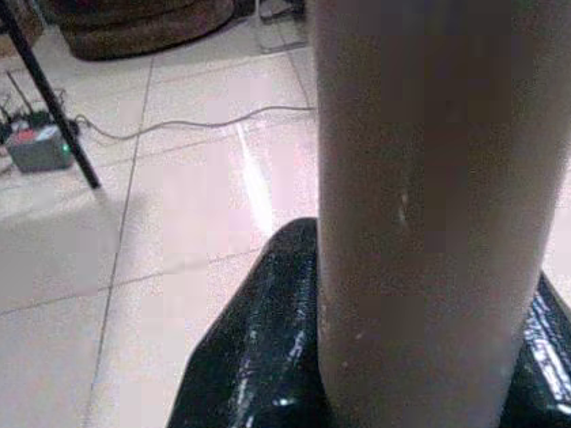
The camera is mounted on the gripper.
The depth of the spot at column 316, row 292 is 6.3 centimeters.
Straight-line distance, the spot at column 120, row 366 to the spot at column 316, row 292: 101.0 centimeters.
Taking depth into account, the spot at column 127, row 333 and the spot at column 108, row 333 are 3.8 centimeters apart.
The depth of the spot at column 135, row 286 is 114.2 centimeters.
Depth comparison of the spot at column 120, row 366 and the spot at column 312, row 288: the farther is the spot at column 120, row 366.
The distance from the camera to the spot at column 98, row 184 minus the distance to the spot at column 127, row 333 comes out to 39.2 centimeters.
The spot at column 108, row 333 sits 106.2 centimeters from the camera.
